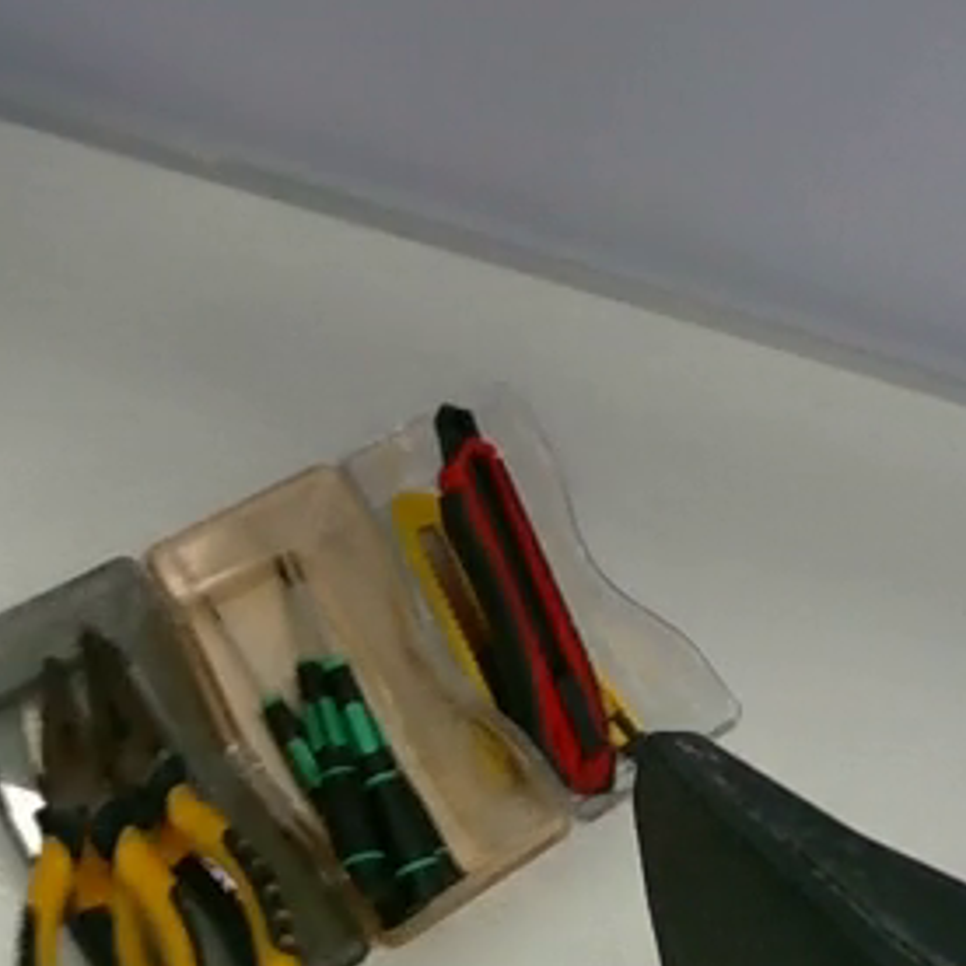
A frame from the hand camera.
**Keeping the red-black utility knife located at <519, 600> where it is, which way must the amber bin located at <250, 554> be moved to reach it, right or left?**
right

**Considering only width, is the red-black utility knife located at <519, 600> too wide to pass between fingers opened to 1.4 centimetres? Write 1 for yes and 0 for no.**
1

